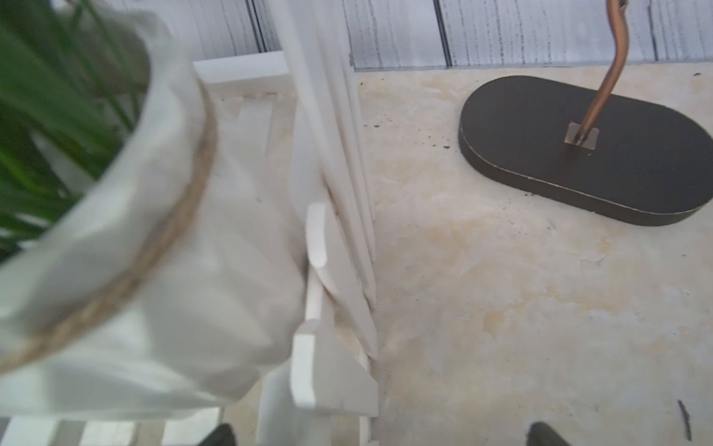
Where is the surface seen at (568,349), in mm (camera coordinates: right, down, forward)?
(148, 82, 204)

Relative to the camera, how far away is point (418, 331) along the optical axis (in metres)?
0.230

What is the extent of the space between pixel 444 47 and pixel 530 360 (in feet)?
1.045

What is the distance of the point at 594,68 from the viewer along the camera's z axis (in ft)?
1.054

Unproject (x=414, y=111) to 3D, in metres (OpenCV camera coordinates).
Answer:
(0.062, -0.107, 0.336)

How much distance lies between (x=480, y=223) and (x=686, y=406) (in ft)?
0.564

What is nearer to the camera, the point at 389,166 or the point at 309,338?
the point at 309,338

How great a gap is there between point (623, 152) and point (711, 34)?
0.580 feet

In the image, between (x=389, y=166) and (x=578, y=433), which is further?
(x=389, y=166)

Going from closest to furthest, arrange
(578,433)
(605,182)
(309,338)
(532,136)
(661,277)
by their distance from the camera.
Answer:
(309,338), (578,433), (661,277), (605,182), (532,136)

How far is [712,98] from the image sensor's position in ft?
0.917

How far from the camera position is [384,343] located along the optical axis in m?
0.230

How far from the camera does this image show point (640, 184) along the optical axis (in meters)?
0.233

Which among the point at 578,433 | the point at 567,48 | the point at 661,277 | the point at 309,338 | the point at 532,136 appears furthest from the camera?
the point at 567,48

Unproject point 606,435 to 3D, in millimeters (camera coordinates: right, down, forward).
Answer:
(156, 124, 177)

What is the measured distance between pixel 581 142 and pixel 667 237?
0.095 meters

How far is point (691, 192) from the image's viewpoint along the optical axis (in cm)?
22.1

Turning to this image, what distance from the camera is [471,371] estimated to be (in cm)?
21.0

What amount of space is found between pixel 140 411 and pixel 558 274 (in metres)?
0.256

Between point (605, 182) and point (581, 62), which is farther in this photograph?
point (581, 62)

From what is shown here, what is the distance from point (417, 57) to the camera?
0.380 metres

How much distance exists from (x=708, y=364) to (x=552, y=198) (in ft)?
0.475

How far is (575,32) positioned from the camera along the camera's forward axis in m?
0.321
